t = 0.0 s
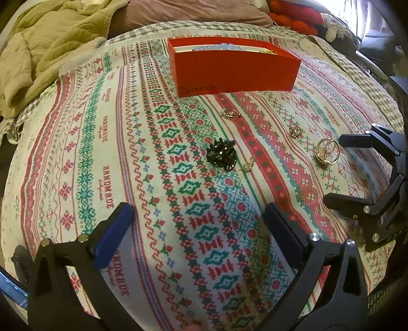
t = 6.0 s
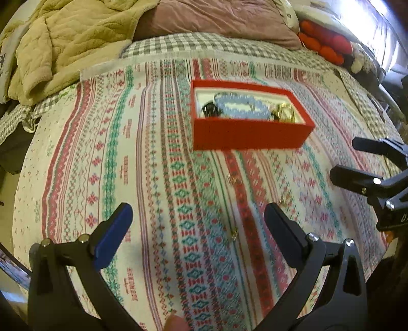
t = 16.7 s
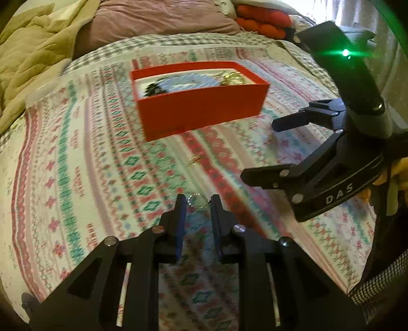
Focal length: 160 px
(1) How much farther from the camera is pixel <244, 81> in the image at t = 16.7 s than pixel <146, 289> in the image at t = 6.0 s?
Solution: 10.2 centimetres.
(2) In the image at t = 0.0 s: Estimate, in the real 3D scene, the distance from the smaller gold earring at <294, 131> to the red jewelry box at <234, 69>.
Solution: Around 9.8 centimetres.
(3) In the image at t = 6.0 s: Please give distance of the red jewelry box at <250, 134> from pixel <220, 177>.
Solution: Around 6.5 centimetres.
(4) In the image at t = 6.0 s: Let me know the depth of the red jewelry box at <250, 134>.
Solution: Around 18.9 centimetres.
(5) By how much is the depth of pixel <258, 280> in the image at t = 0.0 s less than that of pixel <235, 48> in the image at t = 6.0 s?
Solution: 28.9 centimetres.
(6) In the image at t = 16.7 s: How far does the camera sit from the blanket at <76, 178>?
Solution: Around 13.8 centimetres.
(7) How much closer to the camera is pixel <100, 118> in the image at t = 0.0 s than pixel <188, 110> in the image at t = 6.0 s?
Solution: 9.8 centimetres.
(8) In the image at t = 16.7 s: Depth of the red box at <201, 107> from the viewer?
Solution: Around 17.1 centimetres.
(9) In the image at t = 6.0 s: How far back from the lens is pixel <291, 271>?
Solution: Around 12.7 centimetres.
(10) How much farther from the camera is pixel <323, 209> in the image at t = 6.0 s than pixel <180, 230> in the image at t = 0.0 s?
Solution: 7.4 centimetres.
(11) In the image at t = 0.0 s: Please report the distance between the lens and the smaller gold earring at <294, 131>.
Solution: Around 14.9 centimetres.
